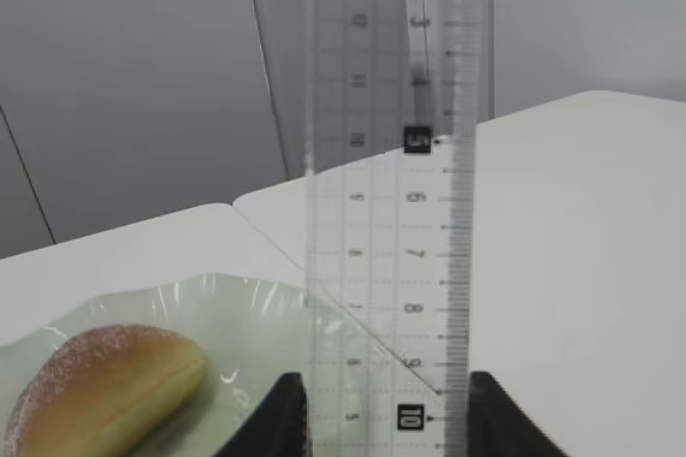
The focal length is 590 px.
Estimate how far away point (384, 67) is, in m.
0.106
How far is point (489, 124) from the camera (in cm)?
85.5
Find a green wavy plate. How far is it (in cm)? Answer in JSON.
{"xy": [241, 313], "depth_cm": 38.2}
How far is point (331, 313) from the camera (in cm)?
11.1
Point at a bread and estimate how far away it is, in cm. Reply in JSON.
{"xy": [95, 402], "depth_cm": 29.4}
